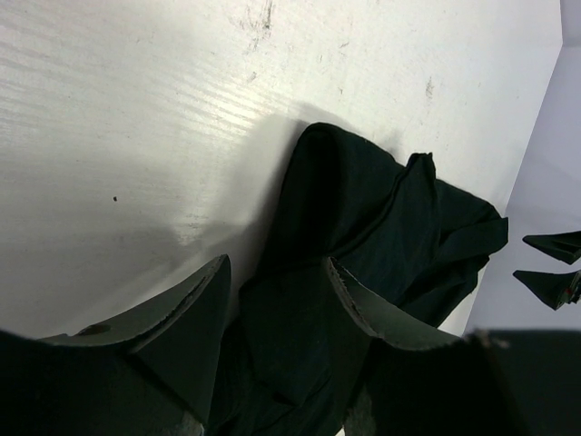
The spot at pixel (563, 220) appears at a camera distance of 0.78 metres.
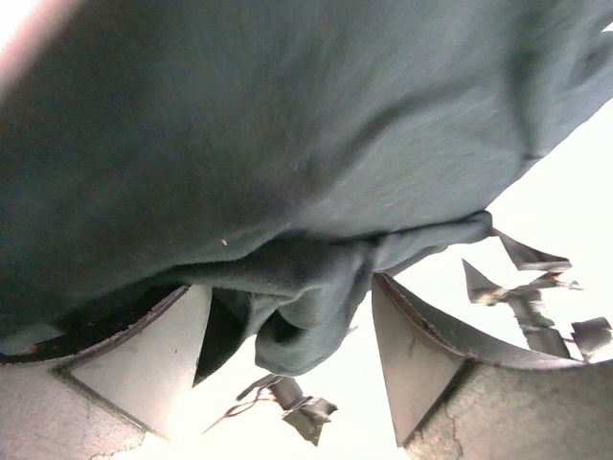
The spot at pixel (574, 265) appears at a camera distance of 0.57 metres.
